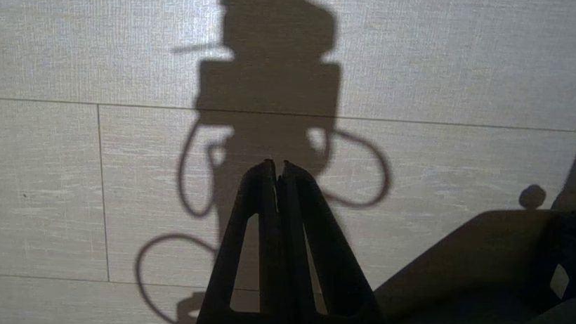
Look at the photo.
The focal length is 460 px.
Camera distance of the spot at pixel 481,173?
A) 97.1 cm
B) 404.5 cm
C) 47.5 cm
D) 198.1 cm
C) 47.5 cm

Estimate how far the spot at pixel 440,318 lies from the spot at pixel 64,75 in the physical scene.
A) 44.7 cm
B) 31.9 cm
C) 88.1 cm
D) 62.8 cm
A) 44.7 cm

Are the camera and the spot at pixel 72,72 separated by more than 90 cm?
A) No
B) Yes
A) No

